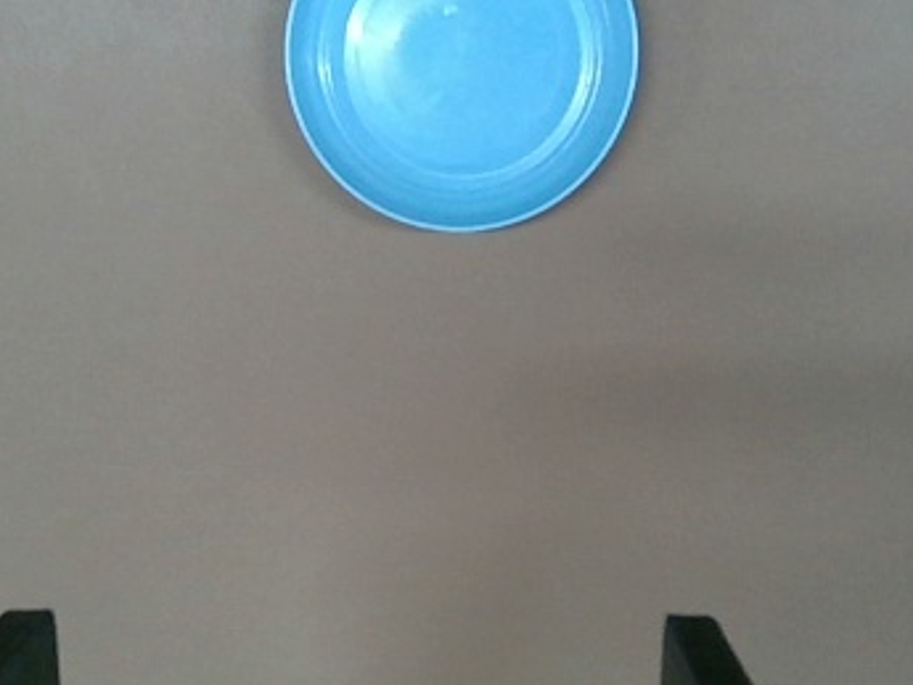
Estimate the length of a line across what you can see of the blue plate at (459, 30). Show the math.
Real size ≈ 19.8 cm
Edges: (287, 51), (636, 51)
Size in pixels = 636 - 287 = 349 px
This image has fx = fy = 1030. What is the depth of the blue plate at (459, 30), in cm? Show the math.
Depth = focal length · real size / size in pixels = 1030 · 19.8 / 349 = 58.4 cm
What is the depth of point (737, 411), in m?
0.639
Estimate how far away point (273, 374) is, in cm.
63.8
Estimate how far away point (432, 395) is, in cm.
64.0
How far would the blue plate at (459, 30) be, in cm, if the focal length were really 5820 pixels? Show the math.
Depth = focal length · real size / size in pixels = 5820 · 19.8 / 349 = 330.2 cm
